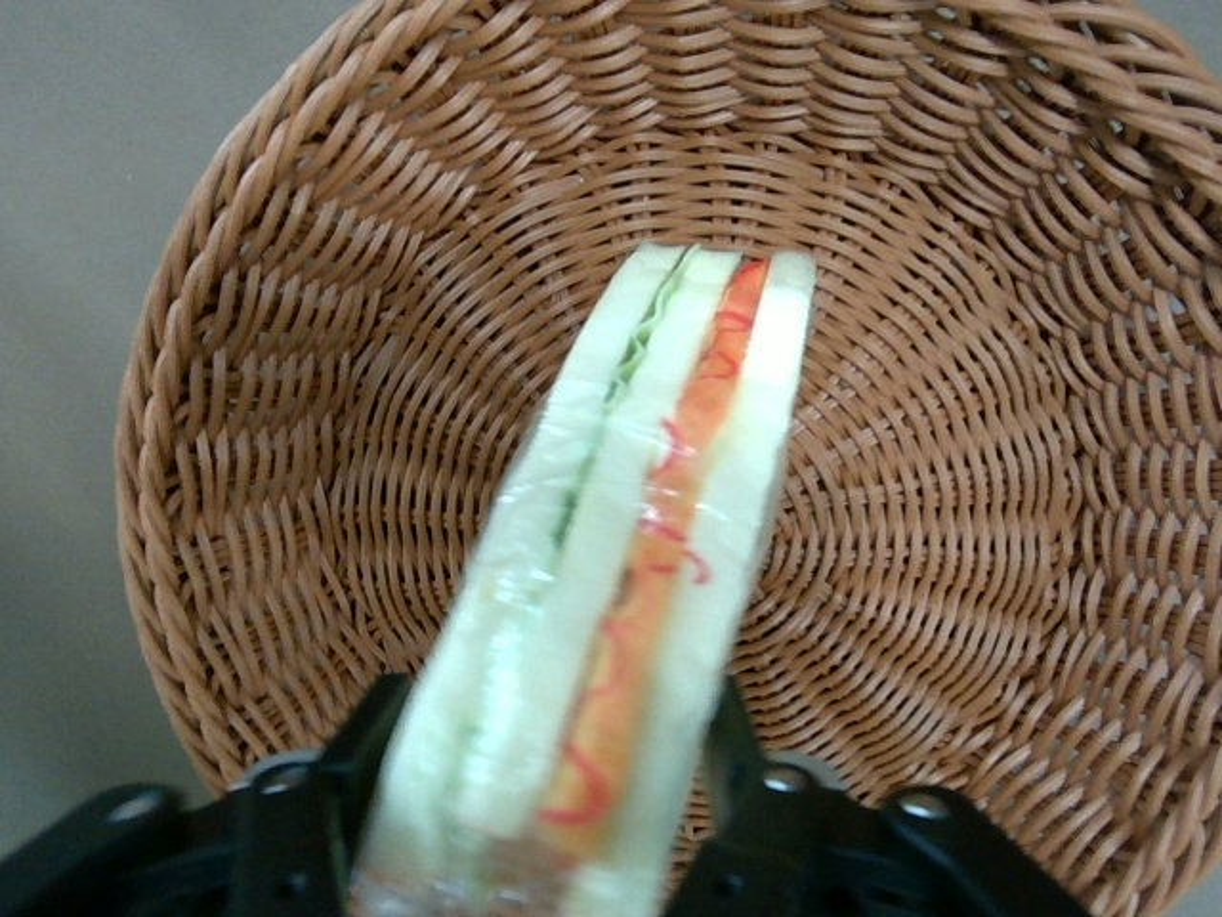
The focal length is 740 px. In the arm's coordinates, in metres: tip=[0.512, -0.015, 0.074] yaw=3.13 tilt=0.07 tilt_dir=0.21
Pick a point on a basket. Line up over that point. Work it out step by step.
Basket: pixel (982, 619)
Where the gripper would land: (561, 705)
Error right in the picture ≈ 0.117 m
Error up in the picture ≈ -0.004 m
Picture right, in the arm's axes = (cos(yaw), sin(yaw)) = (cos(3.13), sin(3.13)) = (-1.000, 0.012)
Picture up, in the arm's axes = (-sin(yaw), cos(yaw)) = (-0.012, -1.000)
Move = error right × picture right + error up × picture up = 0.117 × (-1.000, 0.012) + (-0.004) × (-0.012, -1.000) = (-0.117, 0.005) m
Goal = tip + move = (0.512, -0.015) + (-0.117, 0.005) = (0.395, -0.010) m
Length of the move = √((-0.117)² + 0.005²) = 0.117 m
Lined up to begin with (within 0.02 m)? 0.117 ≥ 0.02, so no
